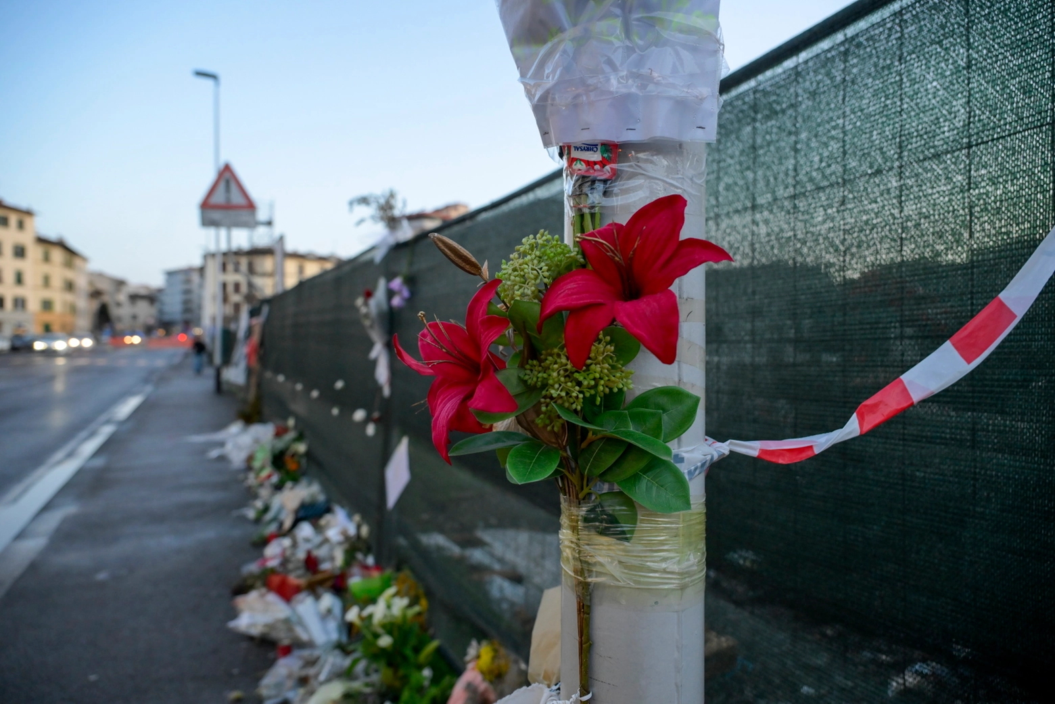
### how much further is point <802, 378> than point <600, 26> from the cam
Report lengths in m.
0.298

### Between point <520, 289> and the red lily flower near <630, 279>, what's the distance, in m?
0.098

### Depth to the red lily flower near <630, 279>, please. Report lengths in m.
0.725

### Can you estimate how far point <802, 378> is from point <553, 57>, in m?
0.510

### Give me the range from the camera to point <520, 289>. Report lengths in m.
0.757

### the camera and point <553, 57> less than 0.4 m apart? Answer yes or no.
No.

